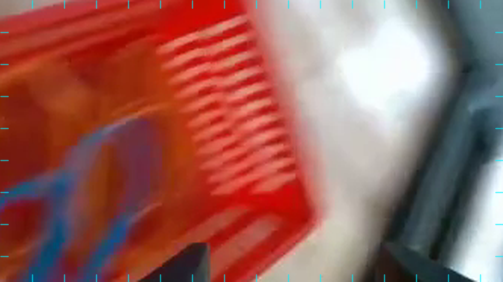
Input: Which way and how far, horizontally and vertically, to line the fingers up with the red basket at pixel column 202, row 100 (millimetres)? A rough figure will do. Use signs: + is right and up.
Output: -35, +9
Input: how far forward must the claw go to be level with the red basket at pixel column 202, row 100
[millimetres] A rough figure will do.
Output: 124
